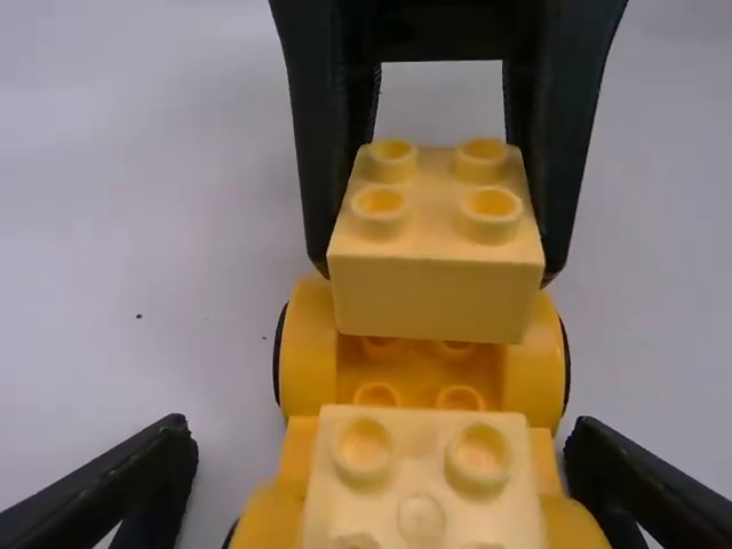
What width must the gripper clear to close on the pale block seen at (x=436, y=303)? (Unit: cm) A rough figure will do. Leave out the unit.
3

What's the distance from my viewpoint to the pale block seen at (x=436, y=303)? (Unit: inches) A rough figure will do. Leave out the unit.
3

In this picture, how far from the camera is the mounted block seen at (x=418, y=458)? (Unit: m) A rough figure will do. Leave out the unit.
0.06

